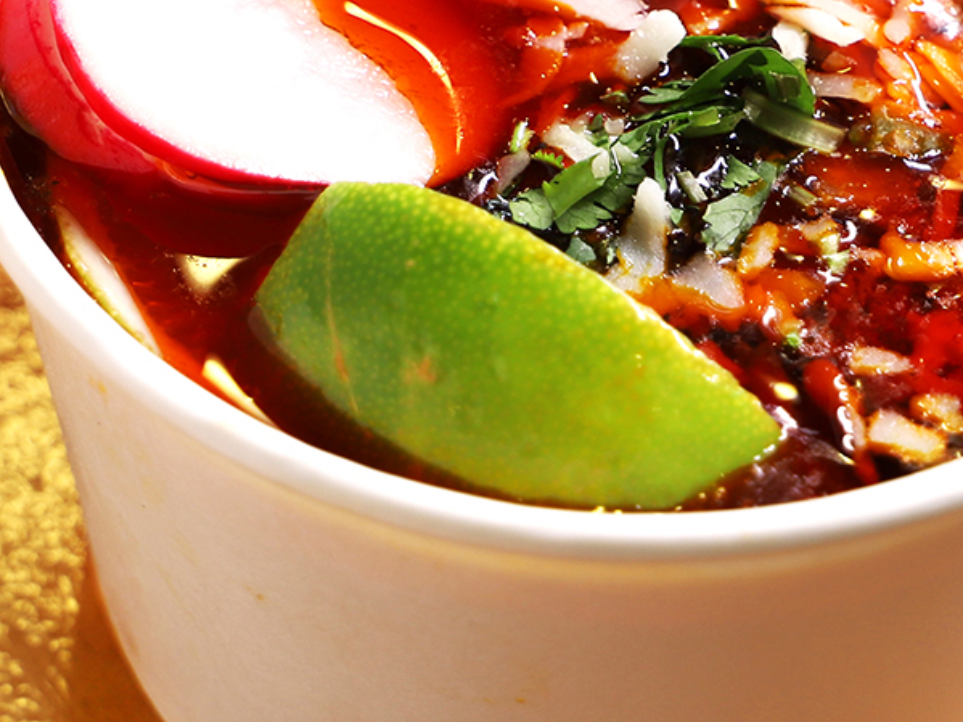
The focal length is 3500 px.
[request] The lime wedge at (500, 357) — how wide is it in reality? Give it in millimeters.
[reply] 19 millimeters
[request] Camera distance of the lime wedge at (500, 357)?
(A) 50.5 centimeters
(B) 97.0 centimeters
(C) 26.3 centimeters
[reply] (C) 26.3 centimeters
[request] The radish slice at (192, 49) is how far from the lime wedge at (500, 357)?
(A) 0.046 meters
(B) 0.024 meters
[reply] (A) 0.046 meters
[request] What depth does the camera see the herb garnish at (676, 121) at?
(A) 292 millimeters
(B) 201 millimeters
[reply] (A) 292 millimeters
